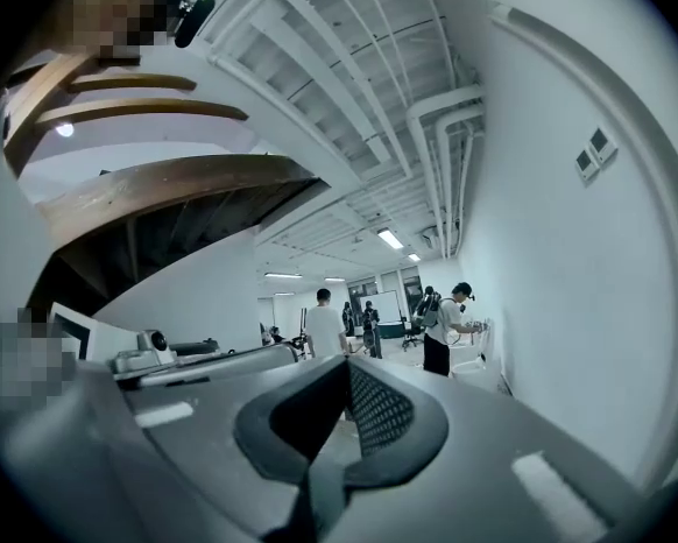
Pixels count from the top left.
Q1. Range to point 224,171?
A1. 69.7cm.

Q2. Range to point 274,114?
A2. 79.2cm.

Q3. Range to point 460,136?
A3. 99.6cm.

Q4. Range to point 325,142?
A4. 111.2cm.

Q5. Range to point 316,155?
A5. 117.9cm.

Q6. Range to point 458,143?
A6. 108.4cm.

